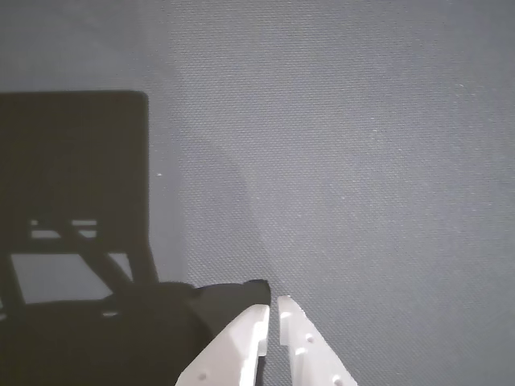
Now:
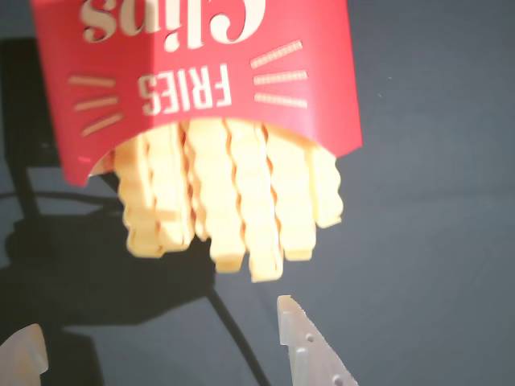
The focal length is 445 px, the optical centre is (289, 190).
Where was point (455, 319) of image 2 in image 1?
[460, 90]
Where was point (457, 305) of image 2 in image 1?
[460, 68]
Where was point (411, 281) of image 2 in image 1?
[392, 17]
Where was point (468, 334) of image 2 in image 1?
[484, 122]
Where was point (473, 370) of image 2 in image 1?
[501, 196]
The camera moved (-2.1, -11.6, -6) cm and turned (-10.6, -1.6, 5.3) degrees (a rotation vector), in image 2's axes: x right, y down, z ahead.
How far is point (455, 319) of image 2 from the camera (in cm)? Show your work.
Same point in image 1: (460, 90)
Lens distortion: too large to triangulate
Estimated depth ≈ 17.6 cm
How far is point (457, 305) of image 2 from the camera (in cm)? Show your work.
Same point in image 1: (460, 68)
Lens distortion: too large to triangulate
Estimated depth ≈ 17.4 cm
